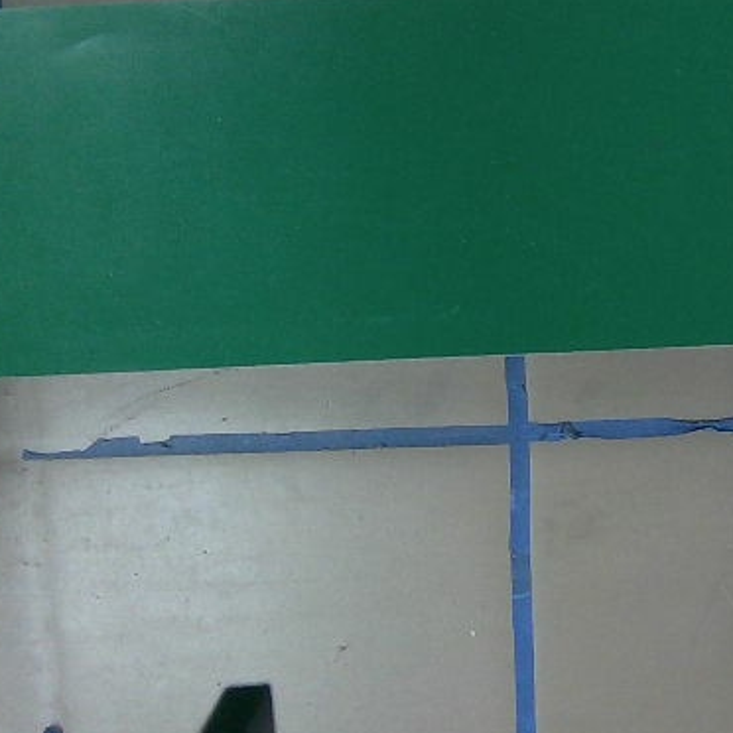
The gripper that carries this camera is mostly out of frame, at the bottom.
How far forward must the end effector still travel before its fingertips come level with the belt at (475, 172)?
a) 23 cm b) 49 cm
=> a
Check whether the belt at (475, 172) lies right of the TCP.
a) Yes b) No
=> b
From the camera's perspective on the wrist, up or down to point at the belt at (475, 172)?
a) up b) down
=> a
